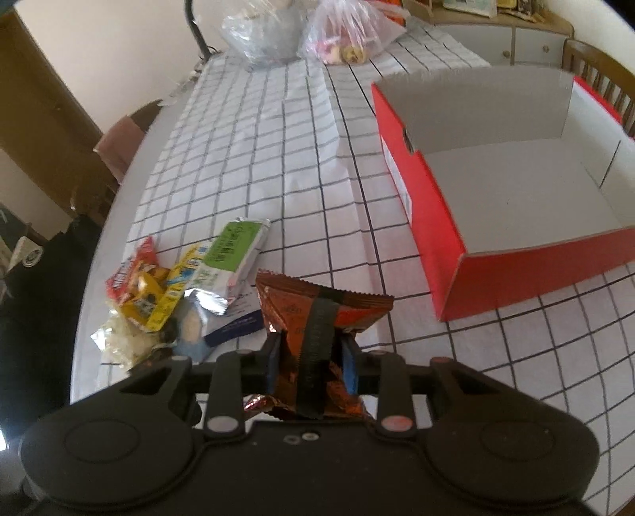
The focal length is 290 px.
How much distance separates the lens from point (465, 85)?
235mm

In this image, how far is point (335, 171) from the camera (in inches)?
13.24

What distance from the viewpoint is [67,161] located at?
5.390ft

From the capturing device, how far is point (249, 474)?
0.043 metres

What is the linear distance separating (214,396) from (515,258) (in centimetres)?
15.5

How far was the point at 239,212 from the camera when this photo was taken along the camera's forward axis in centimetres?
35.1

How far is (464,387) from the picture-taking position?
0.239 ft

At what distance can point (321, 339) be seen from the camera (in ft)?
0.409

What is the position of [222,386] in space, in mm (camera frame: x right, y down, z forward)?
(-24, 31, 71)

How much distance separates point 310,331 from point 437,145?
0.288 metres

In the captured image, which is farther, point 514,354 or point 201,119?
point 201,119

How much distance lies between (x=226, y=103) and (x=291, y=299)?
1.837ft

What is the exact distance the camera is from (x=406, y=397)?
0.066 m

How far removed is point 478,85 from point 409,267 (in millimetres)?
216

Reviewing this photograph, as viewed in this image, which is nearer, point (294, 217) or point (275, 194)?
point (294, 217)

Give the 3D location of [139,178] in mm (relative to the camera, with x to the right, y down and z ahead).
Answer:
(-338, -180, 491)

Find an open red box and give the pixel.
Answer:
(456, 222)

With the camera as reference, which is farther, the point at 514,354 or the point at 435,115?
the point at 435,115
